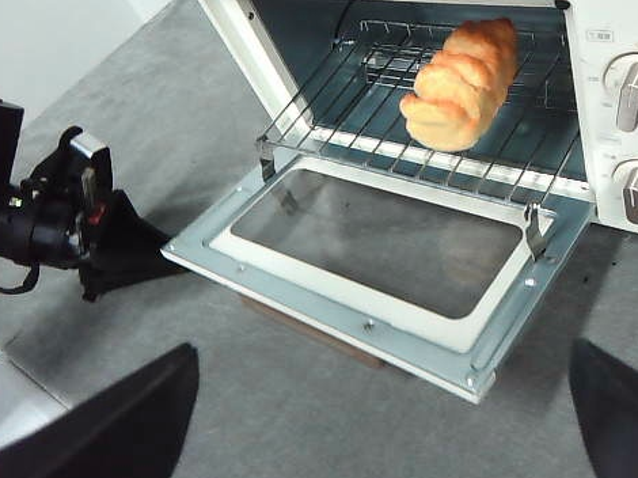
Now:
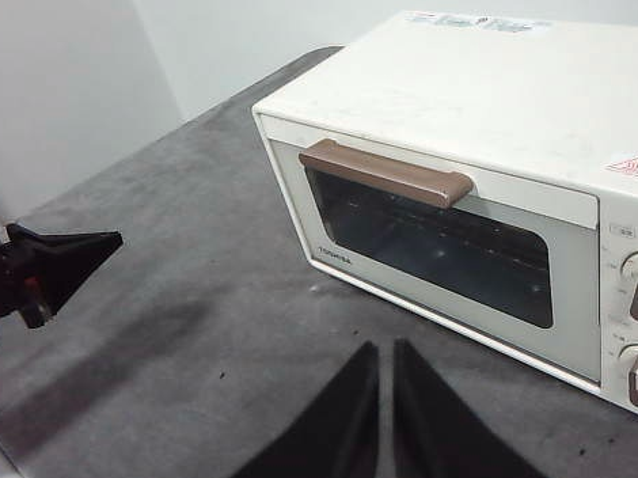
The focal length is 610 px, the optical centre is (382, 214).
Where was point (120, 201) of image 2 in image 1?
[90, 118]
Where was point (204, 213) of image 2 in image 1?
[177, 115]
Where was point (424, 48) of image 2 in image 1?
out of view
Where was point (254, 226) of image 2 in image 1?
[230, 119]
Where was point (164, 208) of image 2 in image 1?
[136, 117]
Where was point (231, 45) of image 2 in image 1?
out of view
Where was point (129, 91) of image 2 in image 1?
[83, 7]
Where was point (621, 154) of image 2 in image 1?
out of view
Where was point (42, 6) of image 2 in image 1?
out of view
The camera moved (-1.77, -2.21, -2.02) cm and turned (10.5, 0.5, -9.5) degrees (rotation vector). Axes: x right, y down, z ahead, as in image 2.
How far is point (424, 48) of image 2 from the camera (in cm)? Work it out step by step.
Same point in image 1: out of view, so can't triangulate
Depth by eye ~ 52.1 cm
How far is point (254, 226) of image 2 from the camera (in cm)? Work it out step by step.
Same point in image 1: (230, 119)
Lens distortion: small
With the camera's turn undone = (230, 119) rotated by (-10.5, -0.5, 9.5) degrees = (235, 207)
Disparity in x = 235 - 254 = -19 px
Pixels from centre = 235 - 382 = -147 px
Depth = (focal length * move right - pixels from centre * move ahead) / disparity = (610 * (-1.77) - (-147) * (-2.02)) / (-19) = (-1079.7 - 296.94) / (-19) = -1376.64 / (-19) = 72.5 cm
